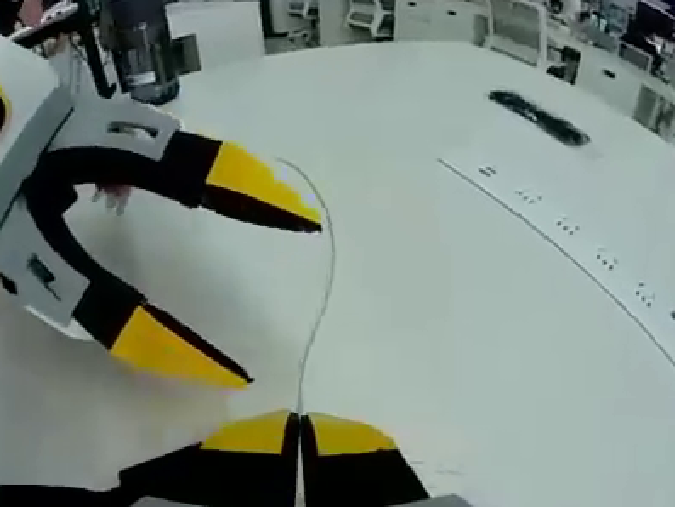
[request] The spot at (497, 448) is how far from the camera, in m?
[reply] approximately 0.13m
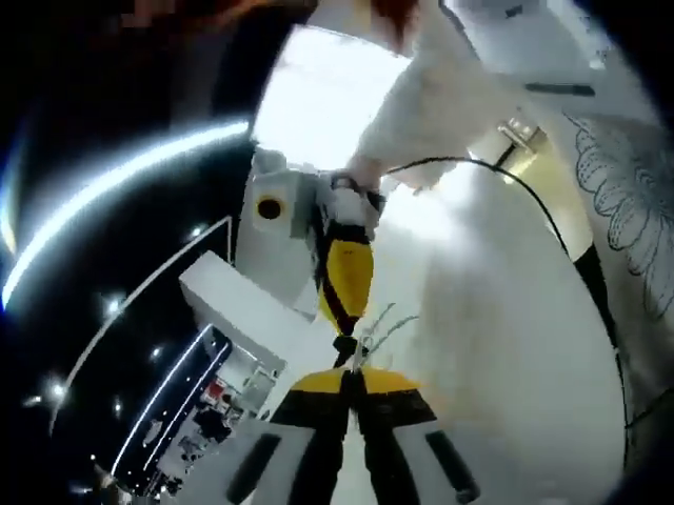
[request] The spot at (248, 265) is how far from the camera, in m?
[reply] approximately 3.20m
